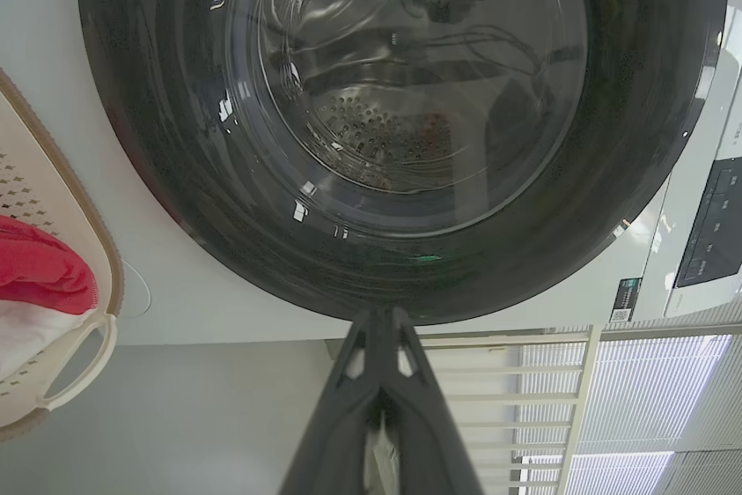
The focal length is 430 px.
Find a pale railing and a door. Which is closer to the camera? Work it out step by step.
Pale railing: pixel (579, 395), depth ~ 204.5 cm
Door: pixel (184, 157), depth ~ 38.3 cm
Compare the depths: 38.3 < 204.5
Closer: door
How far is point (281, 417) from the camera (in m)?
1.184
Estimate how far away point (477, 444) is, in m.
2.234
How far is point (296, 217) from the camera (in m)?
0.433
